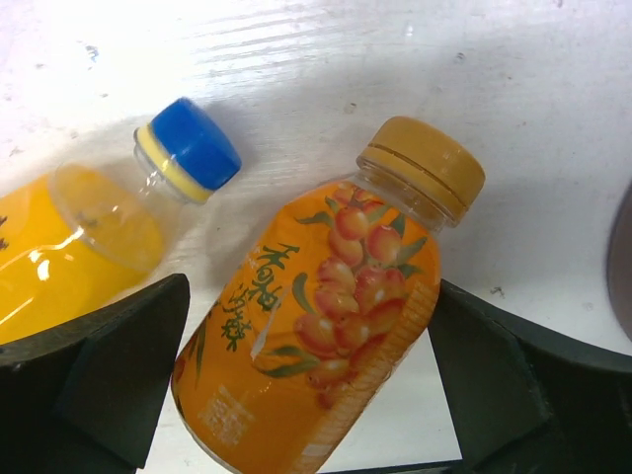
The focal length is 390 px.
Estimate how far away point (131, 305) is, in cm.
10.8
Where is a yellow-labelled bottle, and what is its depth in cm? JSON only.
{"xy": [89, 229], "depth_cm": 11.7}
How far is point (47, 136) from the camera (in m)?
0.15
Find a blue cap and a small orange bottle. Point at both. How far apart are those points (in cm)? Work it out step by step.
Blue cap: at (194, 142), depth ≈ 11.9 cm
Small orange bottle: at (326, 305), depth ≈ 10.5 cm
Difference in the image plane ≈ 6.2 cm
Depth difference = 11.9 − 10.5 = 1.4 cm
Total distance = √(difference in the image plane² + depth difference²) = √(6.2² + 1.4²) = 6.4 cm
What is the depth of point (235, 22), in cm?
13.3
